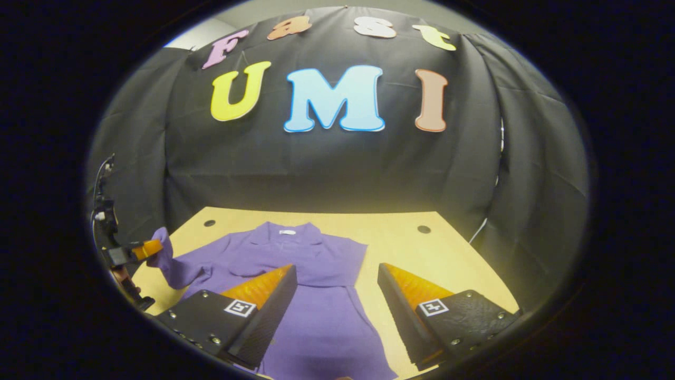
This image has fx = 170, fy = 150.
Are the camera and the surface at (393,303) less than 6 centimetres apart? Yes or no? No.
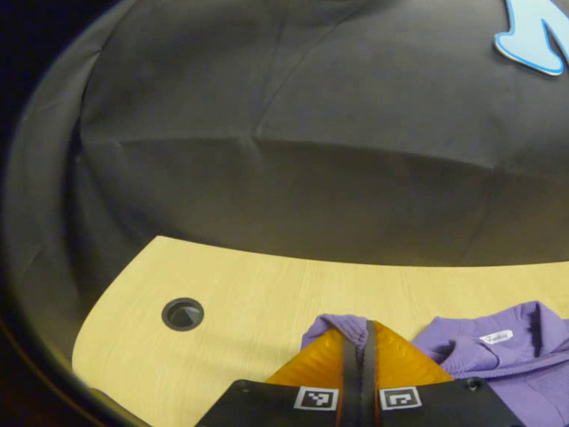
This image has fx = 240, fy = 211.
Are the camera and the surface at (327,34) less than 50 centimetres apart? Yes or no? Yes.
